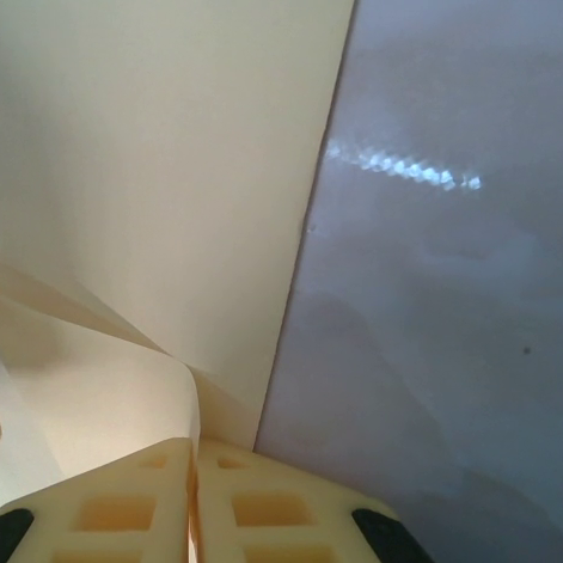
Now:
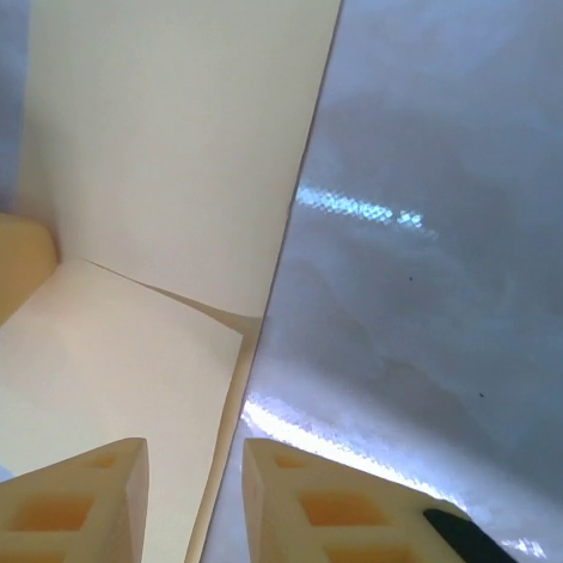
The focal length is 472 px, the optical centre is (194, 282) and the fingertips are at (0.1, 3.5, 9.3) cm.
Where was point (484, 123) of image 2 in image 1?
out of view
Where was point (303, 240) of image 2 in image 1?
[333, 264]
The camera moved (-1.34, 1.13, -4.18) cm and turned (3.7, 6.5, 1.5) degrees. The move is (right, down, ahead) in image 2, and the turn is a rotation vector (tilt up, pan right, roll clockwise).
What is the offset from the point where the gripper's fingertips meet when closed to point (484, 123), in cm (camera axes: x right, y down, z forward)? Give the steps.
Match in image 1: out of view, so can't triangulate
Estimated depth ≈ 9.1 cm
Right of the camera = (x − centre x) × depth / focal length = (484 − 194) × 9.1 / 472 = 5.6 cm
Down from the camera = (y − centre y) × depth / focal length = (123 − 282) × 9.1 / 472 = -3.1 cm
From the fingertips = (right, down, depth) − fingertips = (5.6, -3.1, 9.1) − (0.1, 3.5, 9.3) = (5.5, -6.6, -0.2) cm
If I closed now, would that point be between the fingertips? no
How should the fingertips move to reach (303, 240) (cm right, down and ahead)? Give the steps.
Match in image 1: (333, 264)
Lens distortion: small
With the camera's turn undone = (333, 264) rotated by (-3.7, -6.5, -1.5) degrees = (276, 292)
Shift in y = 292 − 240 = 52 px
Pixels from centre = 292 − 282 = 10 px
Depth = (focal length × move down − pixels from centre × move ahead) / shift = (472 × 1.13 − 10 × (-4.18)) / 52 = (533.36 − (-41.8)) / 52 = 575.16 / 52 = 11.1 cm
Right of the camera = (x − centre x) × depth / focal length = (303 − 194) × 11.1 / 472 = 2.6 cm
Down from the camera = (y − centre y) × depth / focal length = (240 − 282) × 11.1 / 472 = -1.0 cm
From the fingertips = (right, down, depth) − fingertips = (2.6, -1.0, 11.1) − (0.1, 3.5, 9.3) = (2.5, -4.5, 1.8) cm
If I closed now, would that point be between the fingertips? no
